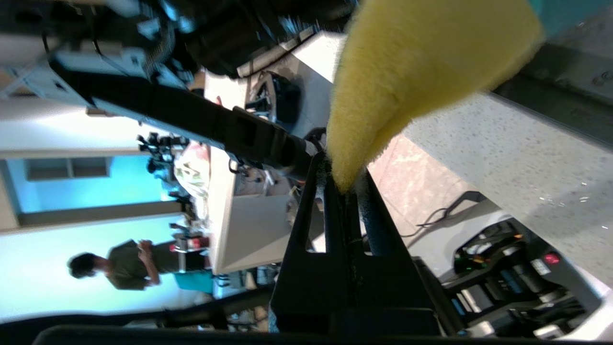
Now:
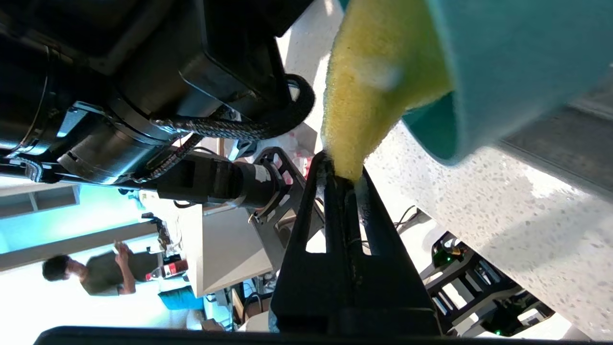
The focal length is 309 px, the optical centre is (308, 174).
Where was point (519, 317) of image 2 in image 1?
[535, 332]
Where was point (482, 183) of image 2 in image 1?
[533, 157]
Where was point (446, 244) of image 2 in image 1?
[469, 251]
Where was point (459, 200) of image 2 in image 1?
[509, 173]
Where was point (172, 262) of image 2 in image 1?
[196, 238]
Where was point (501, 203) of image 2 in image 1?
[549, 175]
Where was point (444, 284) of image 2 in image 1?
[463, 287]
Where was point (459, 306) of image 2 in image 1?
[476, 310]
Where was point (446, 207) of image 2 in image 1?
[494, 180]
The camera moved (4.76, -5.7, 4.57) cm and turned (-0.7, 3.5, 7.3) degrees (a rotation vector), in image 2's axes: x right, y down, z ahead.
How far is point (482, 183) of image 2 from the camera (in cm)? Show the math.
Match in image 1: (533, 157)
Lens distortion: small
With the camera's turn undone = (533, 157) rotated by (0.7, -3.5, -7.3) degrees = (502, 128)
Shift in y = 128 − 183 = -55 px
Pixels from centre = 128 − 174 = -46 px
Depth = (focal length × move down − pixels from centre × move ahead) ÷ shift = (309 × (-5.7) − (-46) × 4.57) ÷ (-55) = (-1761.3 − (-210.22)) ÷ (-55) = -1551.08 ÷ (-55) = 28.2 cm
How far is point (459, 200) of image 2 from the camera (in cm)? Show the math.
Match in image 1: (509, 173)
Lens distortion: small
With the camera's turn undone = (509, 173) rotated by (0.7, -3.5, -7.3) degrees = (481, 146)
Shift in y = 146 − 200 = -54 px
Pixels from centre = 146 − 174 = -28 px
Depth = (focal length × move down − pixels from centre × move ahead) ÷ shift = (309 × (-5.7) − (-28) × 4.57) ÷ (-54) = (-1761.3 − (-127.96)) ÷ (-54) = -1633.34 ÷ (-54) = 30.2 cm
